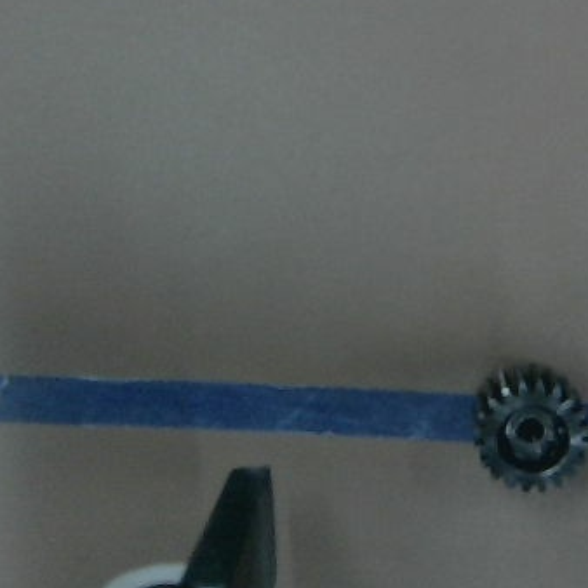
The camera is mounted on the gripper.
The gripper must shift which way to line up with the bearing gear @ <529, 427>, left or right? right
